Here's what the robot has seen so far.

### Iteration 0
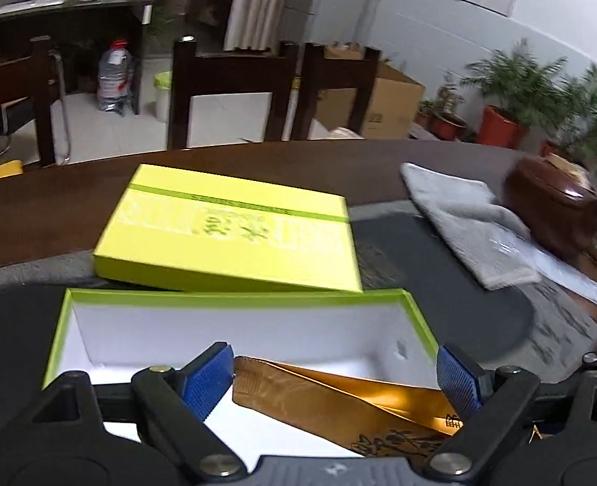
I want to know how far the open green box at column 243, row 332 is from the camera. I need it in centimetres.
The depth is 32.3 centimetres.
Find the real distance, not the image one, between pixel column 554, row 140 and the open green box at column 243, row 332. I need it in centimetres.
Roughly 246.3 centimetres.

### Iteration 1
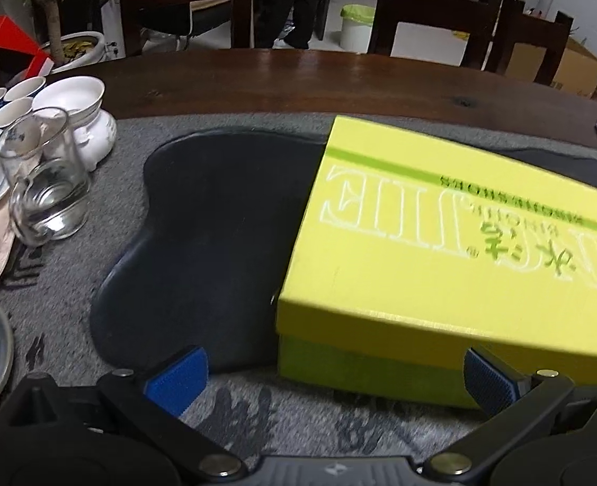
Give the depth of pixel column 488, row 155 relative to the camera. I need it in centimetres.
I'd say 30.1 centimetres.
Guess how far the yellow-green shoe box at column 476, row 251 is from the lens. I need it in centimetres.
The yellow-green shoe box at column 476, row 251 sits about 22.3 centimetres away.
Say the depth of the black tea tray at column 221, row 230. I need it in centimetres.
Estimated at 34.3 centimetres.
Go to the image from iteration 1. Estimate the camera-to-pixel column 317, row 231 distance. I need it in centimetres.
Depth: 22.1 centimetres.
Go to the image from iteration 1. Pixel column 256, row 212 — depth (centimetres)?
Roughly 36.1 centimetres.
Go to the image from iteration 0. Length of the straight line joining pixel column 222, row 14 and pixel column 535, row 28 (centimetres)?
Looks like 281.2 centimetres.
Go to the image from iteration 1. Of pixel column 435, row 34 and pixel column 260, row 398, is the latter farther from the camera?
no
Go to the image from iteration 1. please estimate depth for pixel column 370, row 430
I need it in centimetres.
It's 23.8 centimetres away.
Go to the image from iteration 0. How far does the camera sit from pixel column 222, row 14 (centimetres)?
It's roughly 339.5 centimetres from the lens.
